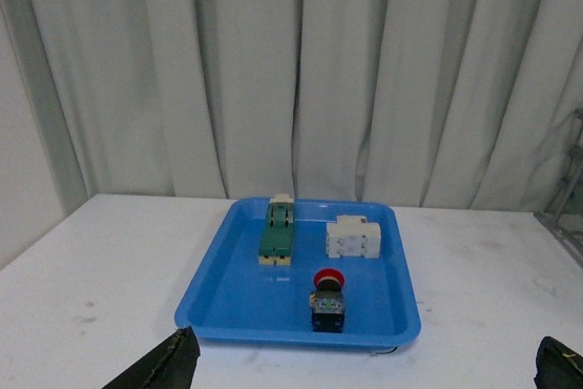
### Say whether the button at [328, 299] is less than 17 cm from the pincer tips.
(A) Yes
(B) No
B

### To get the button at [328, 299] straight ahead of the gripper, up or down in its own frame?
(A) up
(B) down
B

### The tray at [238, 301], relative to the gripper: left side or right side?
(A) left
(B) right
A

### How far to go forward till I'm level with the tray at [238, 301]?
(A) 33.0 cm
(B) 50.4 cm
A

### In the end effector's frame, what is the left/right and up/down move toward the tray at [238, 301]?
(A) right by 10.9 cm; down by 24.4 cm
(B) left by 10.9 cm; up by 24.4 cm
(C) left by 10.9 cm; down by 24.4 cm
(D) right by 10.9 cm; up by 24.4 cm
C

